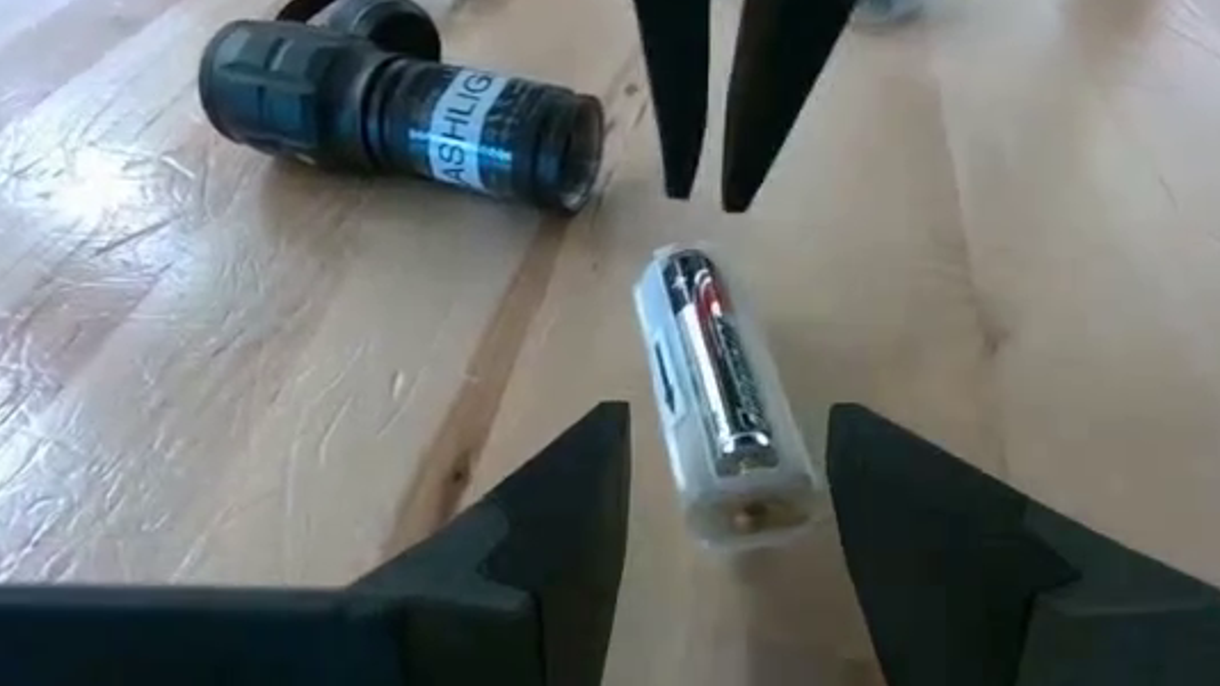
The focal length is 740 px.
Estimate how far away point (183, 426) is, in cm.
13.6
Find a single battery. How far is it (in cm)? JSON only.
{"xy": [723, 357], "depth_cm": 11.9}
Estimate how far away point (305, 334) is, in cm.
15.2
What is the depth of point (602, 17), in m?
0.249
